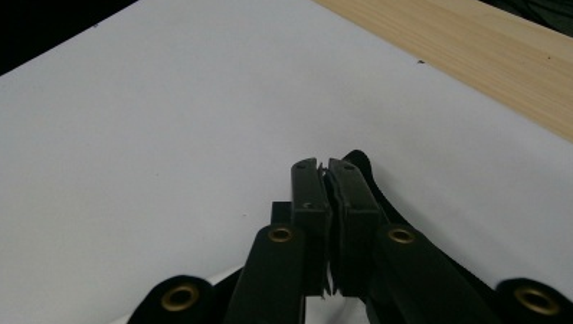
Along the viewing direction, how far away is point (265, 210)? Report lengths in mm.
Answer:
approximately 140 millimetres
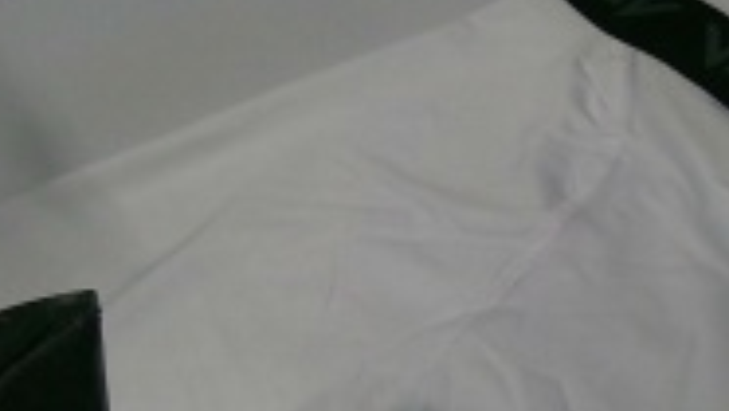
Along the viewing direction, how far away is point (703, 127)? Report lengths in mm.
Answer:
approximately 284 millimetres
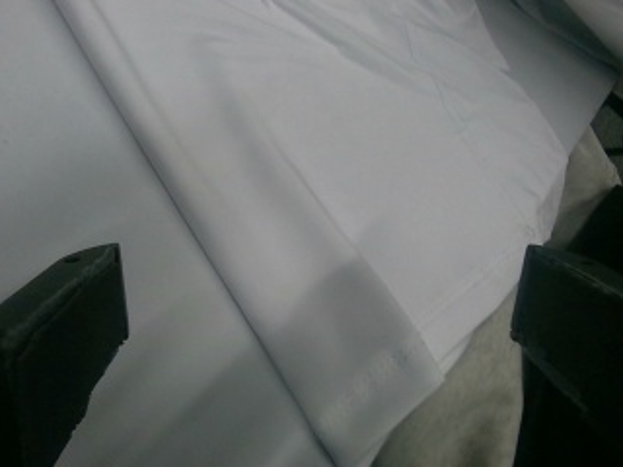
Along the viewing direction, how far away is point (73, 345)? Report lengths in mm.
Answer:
approximately 65 millimetres
